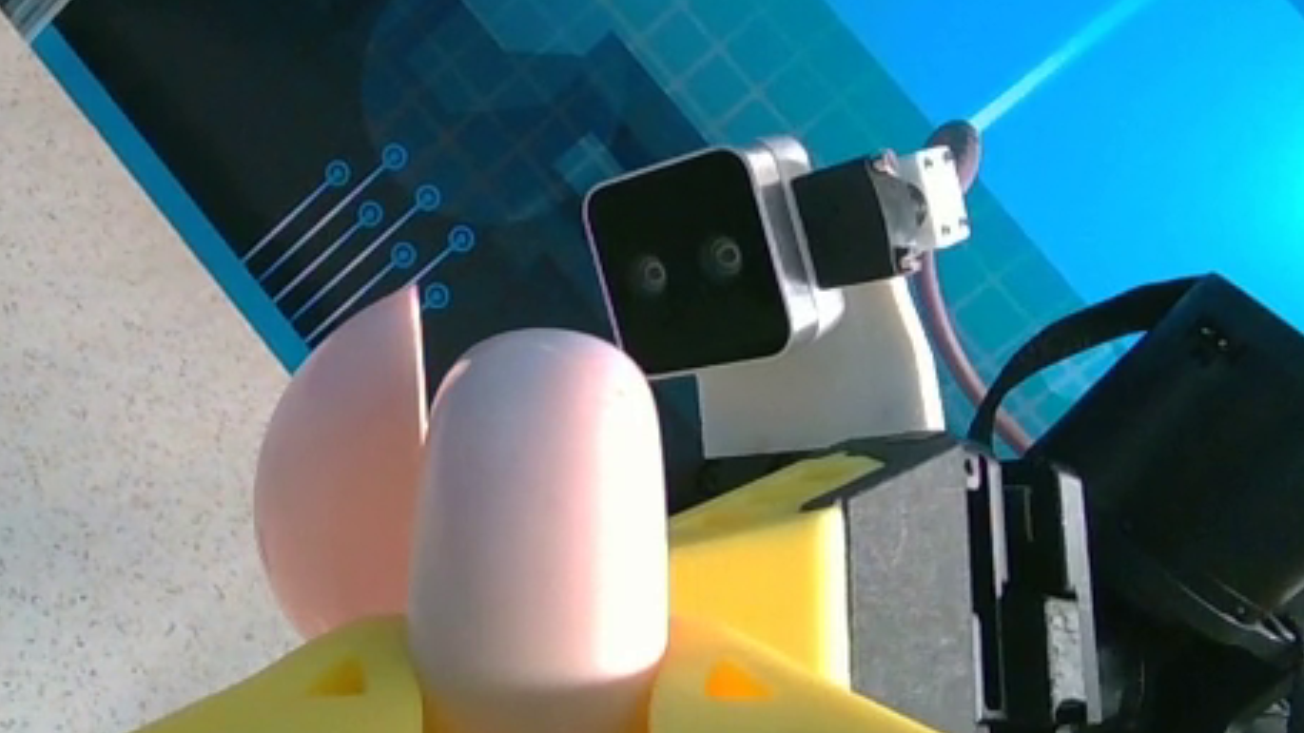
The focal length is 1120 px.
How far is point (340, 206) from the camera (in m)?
0.78
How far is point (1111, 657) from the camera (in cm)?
24.0
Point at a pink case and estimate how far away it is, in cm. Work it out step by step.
Pixel: (529, 540)
Opposite edges: (405, 610), (665, 626)
Size in the image = sqrt((665 - 405)^2 + (626 - 610)^2) = 260 px
True size: about 1.9 cm
Distance from the camera = focal length * true size / size in the image = 1120 * 1.9 / 260 = 8.2 cm
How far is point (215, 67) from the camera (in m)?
0.79
